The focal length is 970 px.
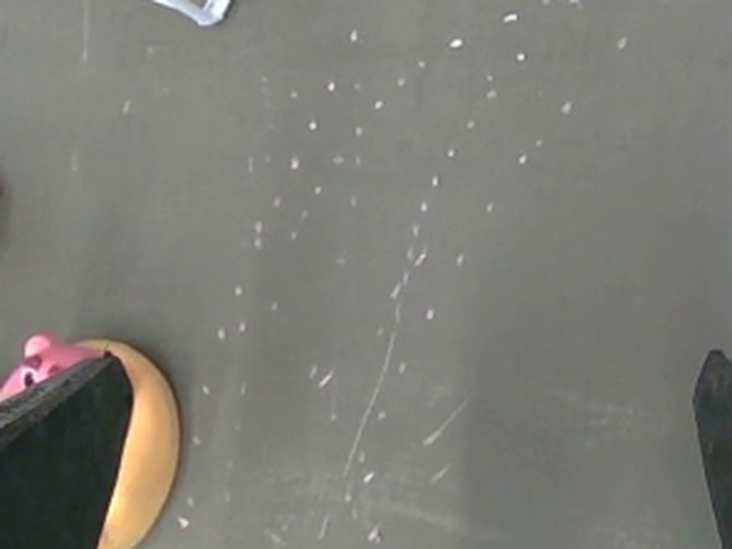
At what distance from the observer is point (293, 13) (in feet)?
0.917

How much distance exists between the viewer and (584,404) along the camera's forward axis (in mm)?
227

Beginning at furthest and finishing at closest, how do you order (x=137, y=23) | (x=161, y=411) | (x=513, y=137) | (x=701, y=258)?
(x=137, y=23), (x=161, y=411), (x=513, y=137), (x=701, y=258)

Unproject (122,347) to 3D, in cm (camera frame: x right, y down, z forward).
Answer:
(-6.8, 2.0, 27.7)

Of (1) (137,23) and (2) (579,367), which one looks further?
(1) (137,23)

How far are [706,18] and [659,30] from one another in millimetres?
11

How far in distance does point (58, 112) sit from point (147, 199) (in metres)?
0.048

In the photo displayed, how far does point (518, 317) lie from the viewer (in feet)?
0.779

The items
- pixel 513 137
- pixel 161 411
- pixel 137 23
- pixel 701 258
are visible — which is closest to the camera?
pixel 701 258

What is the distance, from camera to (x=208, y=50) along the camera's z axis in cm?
29.1

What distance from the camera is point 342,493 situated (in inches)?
9.87

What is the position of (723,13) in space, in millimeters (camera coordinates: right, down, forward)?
(86, -63, 226)

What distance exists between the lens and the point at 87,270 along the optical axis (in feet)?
0.975

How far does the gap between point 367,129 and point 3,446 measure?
16.8 cm

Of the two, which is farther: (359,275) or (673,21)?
(359,275)

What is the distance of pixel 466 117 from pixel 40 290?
0.471 ft

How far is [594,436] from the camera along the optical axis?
225 mm

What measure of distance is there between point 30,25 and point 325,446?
175 millimetres

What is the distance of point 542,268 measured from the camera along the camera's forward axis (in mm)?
236

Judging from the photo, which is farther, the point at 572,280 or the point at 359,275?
the point at 359,275

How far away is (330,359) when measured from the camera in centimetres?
25.8

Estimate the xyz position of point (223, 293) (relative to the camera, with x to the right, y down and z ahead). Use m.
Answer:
(-0.039, 0.005, 0.275)

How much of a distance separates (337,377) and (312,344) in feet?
0.037
